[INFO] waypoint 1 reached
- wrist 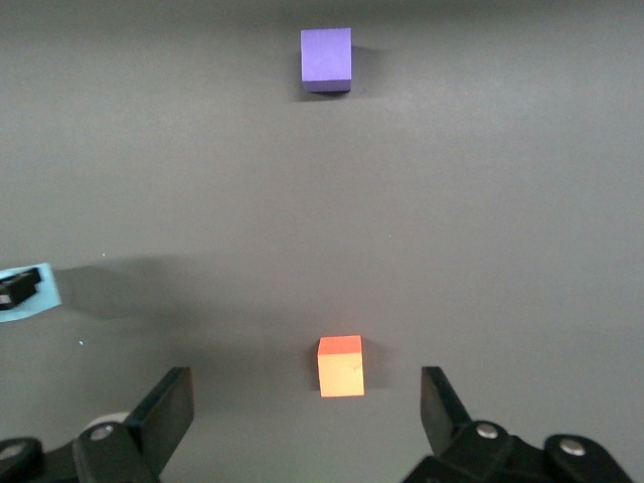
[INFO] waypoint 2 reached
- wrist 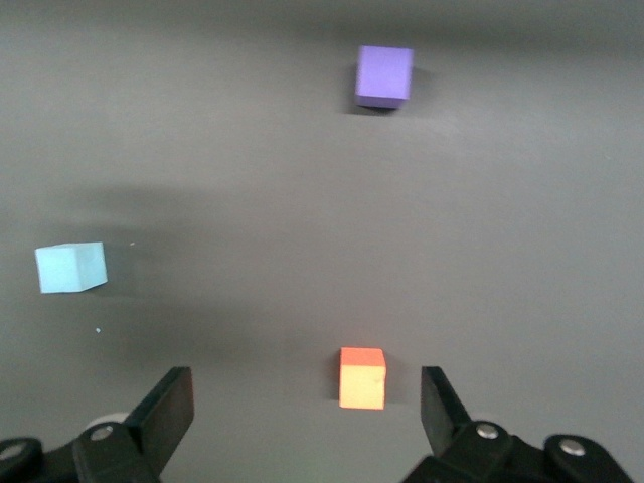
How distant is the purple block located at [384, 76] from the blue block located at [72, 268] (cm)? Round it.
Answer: Around 49 centimeters.
